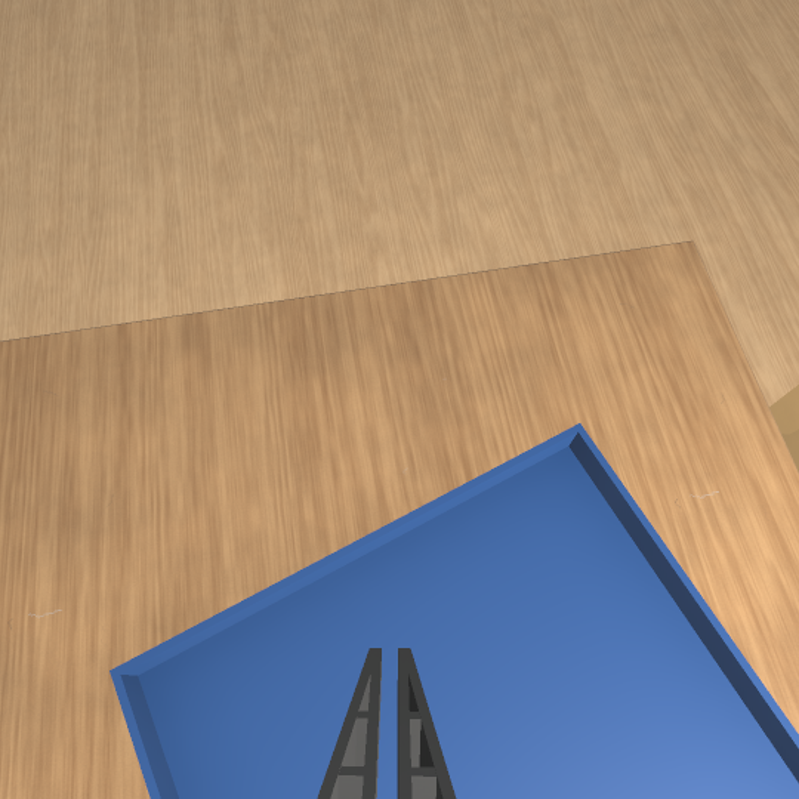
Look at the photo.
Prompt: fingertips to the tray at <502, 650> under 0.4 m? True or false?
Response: True.

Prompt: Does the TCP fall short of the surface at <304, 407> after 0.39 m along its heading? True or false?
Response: False.

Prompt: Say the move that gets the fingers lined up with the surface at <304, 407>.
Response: I'd say 0.053 m to the left and 0.032 m up.

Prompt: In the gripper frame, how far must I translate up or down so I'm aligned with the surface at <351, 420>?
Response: Offset is 0.025 m up.

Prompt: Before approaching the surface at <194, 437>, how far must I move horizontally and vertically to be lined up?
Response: 0.116 m to the left and 0.017 m up in the gripper's own frame.

